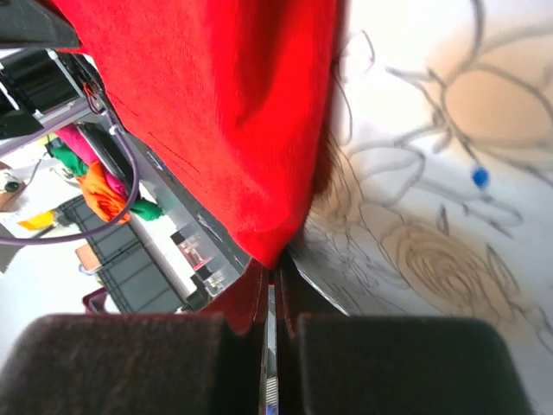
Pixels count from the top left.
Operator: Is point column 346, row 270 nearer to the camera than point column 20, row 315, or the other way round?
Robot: point column 346, row 270
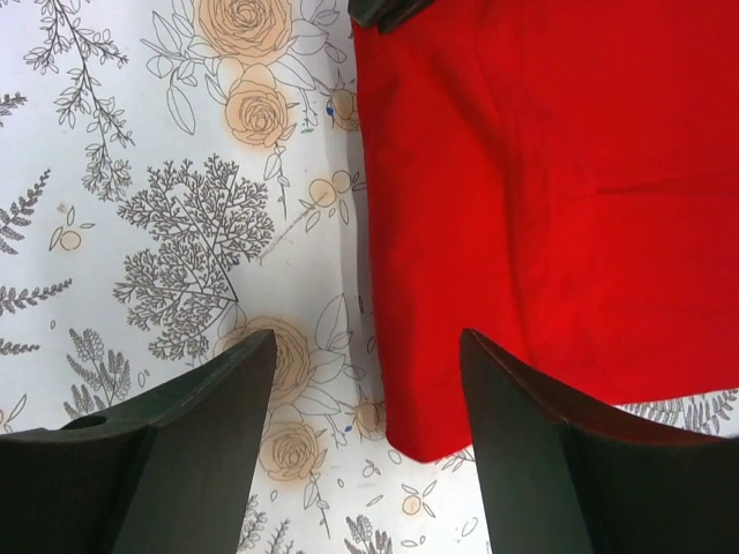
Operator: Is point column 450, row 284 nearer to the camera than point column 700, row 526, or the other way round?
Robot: point column 700, row 526
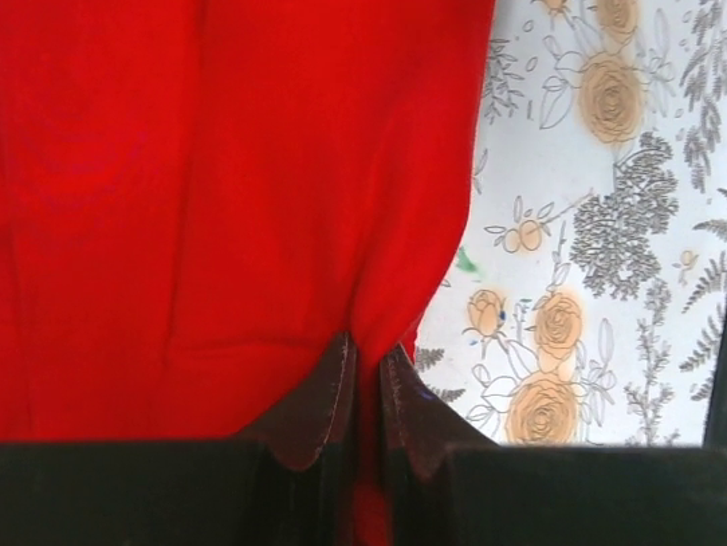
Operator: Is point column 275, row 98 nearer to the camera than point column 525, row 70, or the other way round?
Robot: point column 275, row 98
